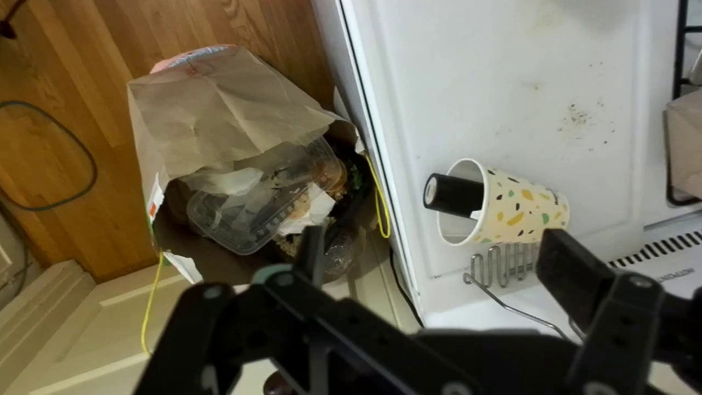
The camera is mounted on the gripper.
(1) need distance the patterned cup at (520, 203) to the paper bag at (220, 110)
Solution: 0.414 meters
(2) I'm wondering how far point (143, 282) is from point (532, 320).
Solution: 1.465 meters
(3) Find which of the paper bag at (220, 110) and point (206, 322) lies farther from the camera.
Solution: the paper bag at (220, 110)
